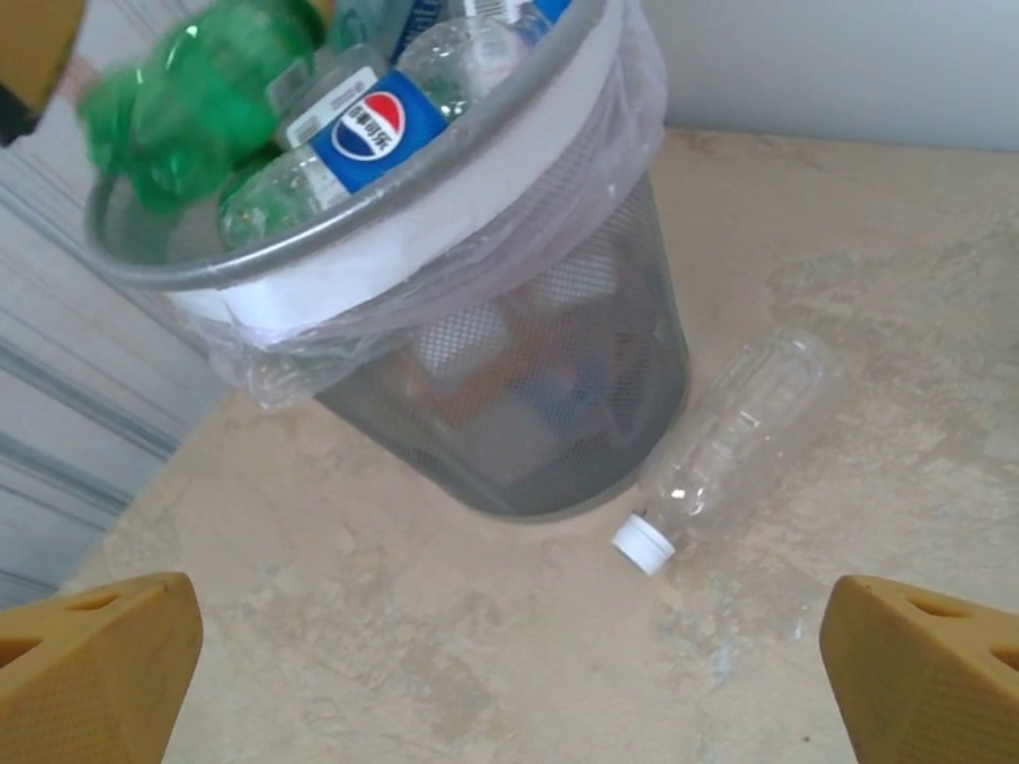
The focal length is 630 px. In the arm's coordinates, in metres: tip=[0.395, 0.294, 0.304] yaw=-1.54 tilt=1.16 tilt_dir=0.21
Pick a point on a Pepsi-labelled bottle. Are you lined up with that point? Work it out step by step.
Pepsi-labelled bottle: at (374, 128)
Going straight down, the gripper lands: below the picture
Offset right in the picture: about -0.052 m
Offset up in the picture: about 0.170 m
Picture right, in the arm's axes = (cos(yaw), sin(yaw)) = (cos(-1.54), sin(-1.54)) = (0.031, -1.000)
Picture up, in the arm's axes = (-sin(yaw), cos(yaw)) = (1.000, 0.031)
Move = offset right * picture right + offset up * picture up = -0.052 * (0.031, -1.000) + 0.170 * (1.000, 0.031) = (0.168, 0.057) m
Target = tip + move = (0.395, 0.294) + (0.168, 0.057) = (0.563, 0.351) m
Length of the move = sqrt(0.168^2 + 0.057^2) = 0.177 m
Lined up (within 0.02 m)? 0.177 >= 0.02, so no
